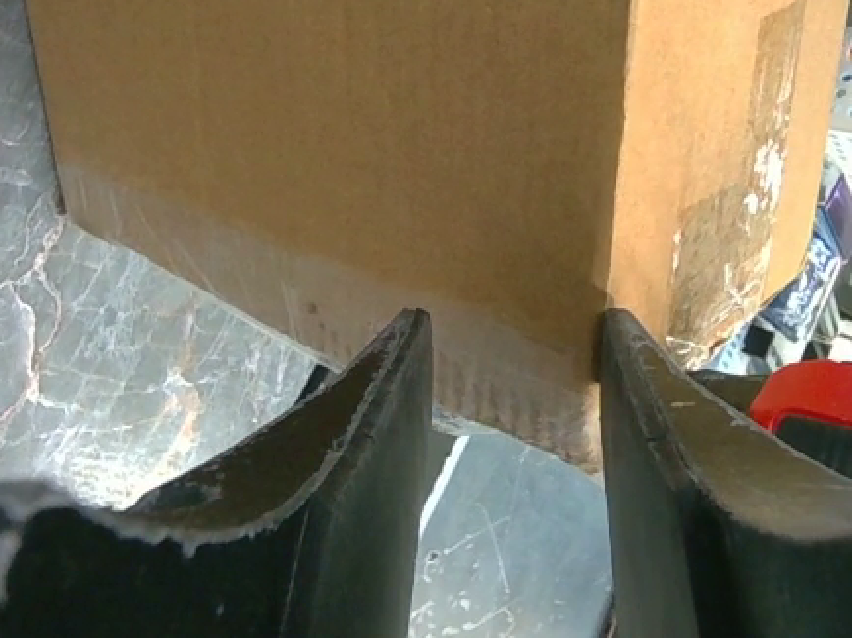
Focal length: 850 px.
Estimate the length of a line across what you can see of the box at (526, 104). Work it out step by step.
Real span ≈ 21.0 cm
Edge pixels: (46, 104), (827, 104)
Apparent span = 827 - 46 = 781 px
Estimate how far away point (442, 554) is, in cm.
47.2
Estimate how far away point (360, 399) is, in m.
0.098
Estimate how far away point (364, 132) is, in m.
0.162
